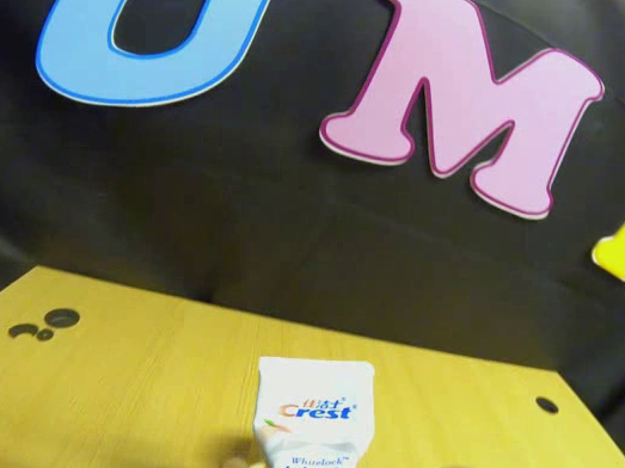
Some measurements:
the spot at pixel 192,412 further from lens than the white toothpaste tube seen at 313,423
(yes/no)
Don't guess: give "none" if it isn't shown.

Yes

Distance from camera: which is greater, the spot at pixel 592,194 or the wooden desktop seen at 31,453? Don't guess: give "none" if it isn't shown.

spot at pixel 592,194

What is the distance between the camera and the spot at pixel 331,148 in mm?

472

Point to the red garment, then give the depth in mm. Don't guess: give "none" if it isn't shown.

none

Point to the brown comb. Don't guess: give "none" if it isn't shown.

none

